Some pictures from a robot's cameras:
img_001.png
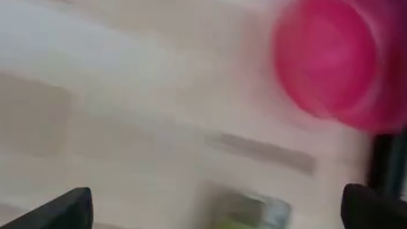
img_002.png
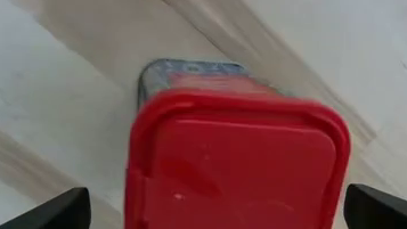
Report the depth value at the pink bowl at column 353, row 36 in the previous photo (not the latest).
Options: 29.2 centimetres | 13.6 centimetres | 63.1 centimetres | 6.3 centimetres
29.2 centimetres
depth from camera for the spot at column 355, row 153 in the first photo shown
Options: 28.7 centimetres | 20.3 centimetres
28.7 centimetres
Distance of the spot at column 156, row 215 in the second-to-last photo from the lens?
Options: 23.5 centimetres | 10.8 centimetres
23.5 centimetres
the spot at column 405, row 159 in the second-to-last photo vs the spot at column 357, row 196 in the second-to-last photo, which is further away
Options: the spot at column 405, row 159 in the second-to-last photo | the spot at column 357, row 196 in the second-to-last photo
the spot at column 405, row 159 in the second-to-last photo
